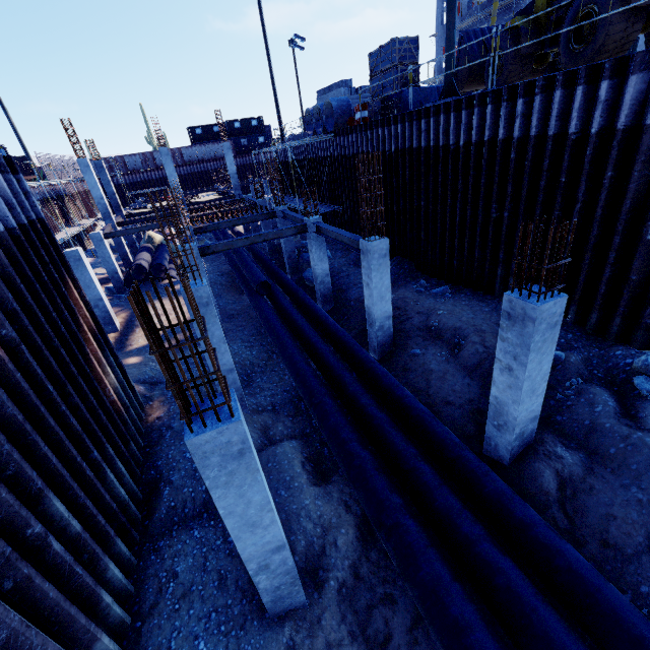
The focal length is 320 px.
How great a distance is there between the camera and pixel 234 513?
406cm

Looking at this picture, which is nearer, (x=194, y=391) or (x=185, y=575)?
(x=185, y=575)

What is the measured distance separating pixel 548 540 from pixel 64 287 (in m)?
10.3

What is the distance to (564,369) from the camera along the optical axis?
7395 mm

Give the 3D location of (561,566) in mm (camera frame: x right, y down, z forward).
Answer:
(3147, 3215, 4332)

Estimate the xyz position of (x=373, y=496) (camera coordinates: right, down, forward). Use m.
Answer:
(0.83, 2.93, 5.57)

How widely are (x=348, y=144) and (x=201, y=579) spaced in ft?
61.0

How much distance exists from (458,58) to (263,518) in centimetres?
1883

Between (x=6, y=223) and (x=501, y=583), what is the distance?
9744 millimetres

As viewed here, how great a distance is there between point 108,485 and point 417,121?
1447cm

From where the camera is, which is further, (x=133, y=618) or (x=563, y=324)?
(x=563, y=324)

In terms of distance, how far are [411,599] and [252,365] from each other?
916cm

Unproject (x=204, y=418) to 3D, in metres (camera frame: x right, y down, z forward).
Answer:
(-1.34, 1.05, 3.62)

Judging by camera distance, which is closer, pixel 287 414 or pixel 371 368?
pixel 371 368

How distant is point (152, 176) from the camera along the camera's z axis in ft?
155

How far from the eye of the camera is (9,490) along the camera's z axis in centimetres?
418

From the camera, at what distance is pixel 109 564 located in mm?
5539

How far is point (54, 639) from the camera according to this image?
413 cm

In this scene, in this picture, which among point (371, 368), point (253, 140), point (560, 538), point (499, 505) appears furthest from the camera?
point (253, 140)

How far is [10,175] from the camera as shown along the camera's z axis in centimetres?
643

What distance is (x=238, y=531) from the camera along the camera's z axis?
422 centimetres

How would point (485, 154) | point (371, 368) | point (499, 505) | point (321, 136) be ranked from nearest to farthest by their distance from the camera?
point (499, 505) → point (371, 368) → point (485, 154) → point (321, 136)

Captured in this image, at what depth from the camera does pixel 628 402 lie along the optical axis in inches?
255
